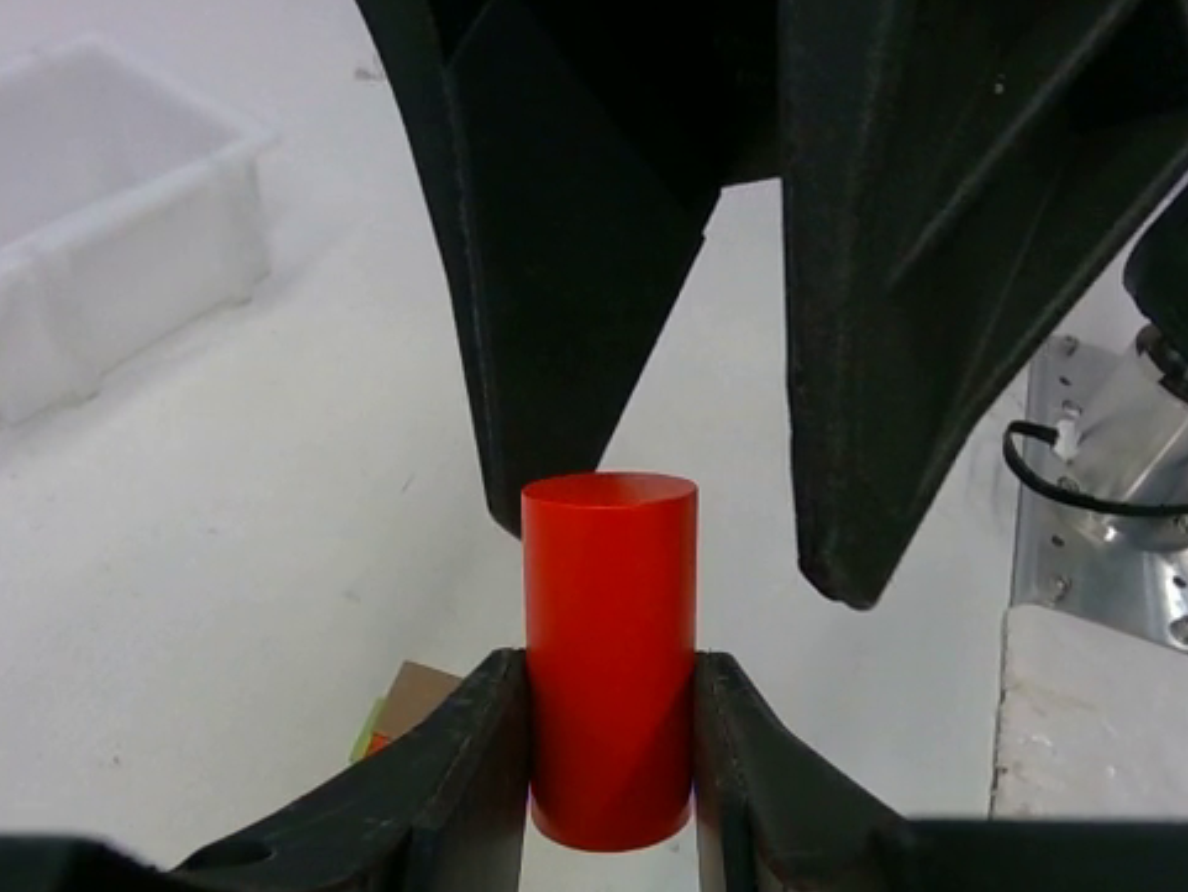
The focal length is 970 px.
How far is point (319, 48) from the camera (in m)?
0.646
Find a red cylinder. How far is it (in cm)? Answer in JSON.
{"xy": [608, 534], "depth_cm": 12.4}
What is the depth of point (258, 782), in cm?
34.3
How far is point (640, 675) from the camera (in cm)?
13.0
